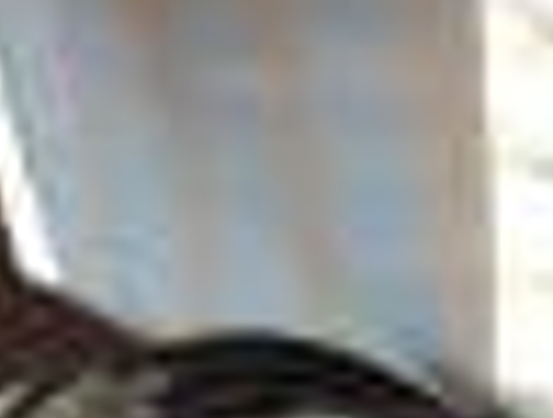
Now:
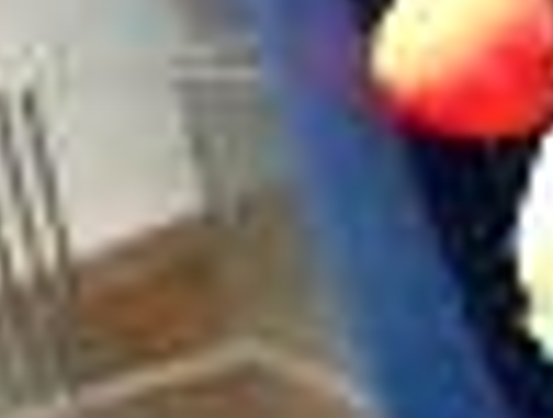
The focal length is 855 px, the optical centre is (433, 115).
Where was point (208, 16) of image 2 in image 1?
out of view
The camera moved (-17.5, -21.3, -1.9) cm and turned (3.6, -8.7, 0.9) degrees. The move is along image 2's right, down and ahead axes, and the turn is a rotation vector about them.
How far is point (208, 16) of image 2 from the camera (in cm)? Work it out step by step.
Same point in image 1: out of view, so can't triangulate
Depth ≈ 159.4 cm
